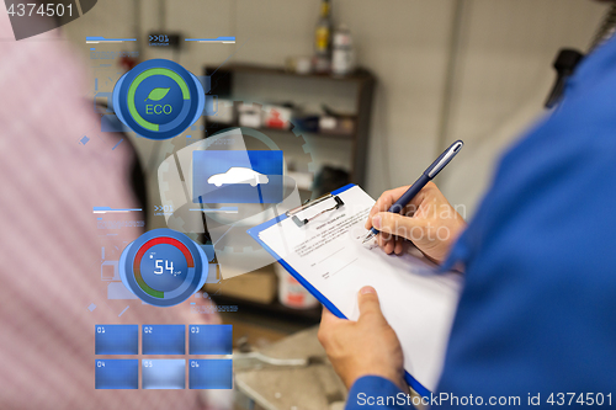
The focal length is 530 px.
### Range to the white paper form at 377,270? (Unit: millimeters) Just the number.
613

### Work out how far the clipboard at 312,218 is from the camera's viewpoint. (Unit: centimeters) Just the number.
64.5

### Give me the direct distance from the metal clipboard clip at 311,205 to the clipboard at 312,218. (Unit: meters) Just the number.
0.022

